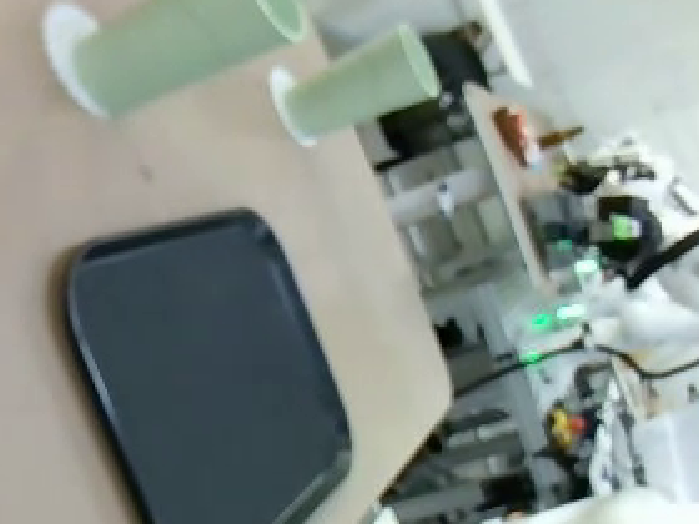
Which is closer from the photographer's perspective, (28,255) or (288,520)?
(28,255)

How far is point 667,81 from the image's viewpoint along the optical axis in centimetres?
476.2

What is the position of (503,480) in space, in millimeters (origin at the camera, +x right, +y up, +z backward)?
(487, -668, -2754)

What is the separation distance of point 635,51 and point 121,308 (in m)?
4.693

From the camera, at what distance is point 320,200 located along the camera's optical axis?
1026 millimetres

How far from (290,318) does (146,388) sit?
25.8 centimetres

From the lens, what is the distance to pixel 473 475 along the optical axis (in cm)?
279.5

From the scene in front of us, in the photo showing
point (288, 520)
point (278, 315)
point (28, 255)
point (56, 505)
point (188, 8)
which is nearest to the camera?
point (56, 505)

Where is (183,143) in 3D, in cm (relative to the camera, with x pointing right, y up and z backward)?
(-14.2, 10.5, -77.8)

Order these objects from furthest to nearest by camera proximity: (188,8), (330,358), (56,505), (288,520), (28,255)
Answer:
(330,358), (288,520), (188,8), (28,255), (56,505)

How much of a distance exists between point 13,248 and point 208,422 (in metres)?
0.209

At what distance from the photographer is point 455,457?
281.7cm

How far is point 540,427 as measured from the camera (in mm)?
2327

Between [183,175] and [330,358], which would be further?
[330,358]

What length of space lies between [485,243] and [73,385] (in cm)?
260.8

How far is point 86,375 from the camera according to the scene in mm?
546

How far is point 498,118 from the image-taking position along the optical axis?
8.099 feet

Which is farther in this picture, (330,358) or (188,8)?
(330,358)

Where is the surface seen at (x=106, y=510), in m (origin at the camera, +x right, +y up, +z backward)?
(-0.146, -0.149, -0.520)

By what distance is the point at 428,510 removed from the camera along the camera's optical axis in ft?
9.159

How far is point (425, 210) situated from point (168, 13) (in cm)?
218.6

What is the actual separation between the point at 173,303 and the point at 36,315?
154 millimetres

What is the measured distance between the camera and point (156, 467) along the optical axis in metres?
0.578
